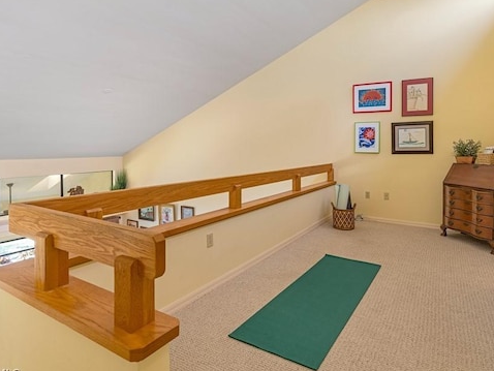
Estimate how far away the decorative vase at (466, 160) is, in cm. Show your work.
Edge pixels: (455, 160), (475, 160)
Real size ≈ 24.6 cm
Size in pixels = 475 - 455 = 20 px
Focal length ≈ 300 px
Depth = focal length · real size / size in pixels = 300 · 24.6 / 20 = 369.0 cm
